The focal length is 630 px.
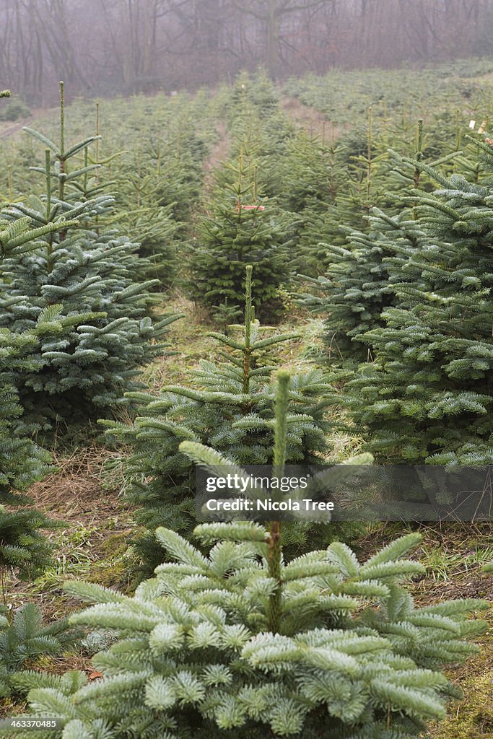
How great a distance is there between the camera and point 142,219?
7.66 m

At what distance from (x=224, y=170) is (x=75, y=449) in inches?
311

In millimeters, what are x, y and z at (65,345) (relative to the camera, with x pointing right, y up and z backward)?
(-1234, 165, -4273)

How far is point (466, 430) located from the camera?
139 inches

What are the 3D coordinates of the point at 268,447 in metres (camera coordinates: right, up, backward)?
(0.11, -0.37, -3.00)

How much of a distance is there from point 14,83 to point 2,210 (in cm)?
3472

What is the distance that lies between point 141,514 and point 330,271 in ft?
11.3

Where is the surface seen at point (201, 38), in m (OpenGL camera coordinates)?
(-2.49, 18.11, -34.34)

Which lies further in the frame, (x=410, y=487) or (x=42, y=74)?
(x=42, y=74)

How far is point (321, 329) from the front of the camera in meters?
6.69

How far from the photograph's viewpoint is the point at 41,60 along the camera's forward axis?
32812 millimetres

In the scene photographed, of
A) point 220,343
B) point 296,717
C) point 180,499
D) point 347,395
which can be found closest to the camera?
point 296,717

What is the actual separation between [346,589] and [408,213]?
5146 millimetres

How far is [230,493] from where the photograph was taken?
2.86m

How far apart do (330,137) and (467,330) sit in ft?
48.4

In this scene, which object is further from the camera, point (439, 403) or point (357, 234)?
point (357, 234)

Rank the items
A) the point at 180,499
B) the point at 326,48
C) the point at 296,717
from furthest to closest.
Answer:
1. the point at 326,48
2. the point at 180,499
3. the point at 296,717

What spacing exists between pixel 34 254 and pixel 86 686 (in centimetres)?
381

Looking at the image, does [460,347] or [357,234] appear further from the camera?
[357,234]

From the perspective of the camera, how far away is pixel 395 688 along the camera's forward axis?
1316 mm

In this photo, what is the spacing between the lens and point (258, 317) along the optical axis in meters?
7.77

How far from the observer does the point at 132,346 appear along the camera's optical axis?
15.5 feet

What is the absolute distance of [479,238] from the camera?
368cm
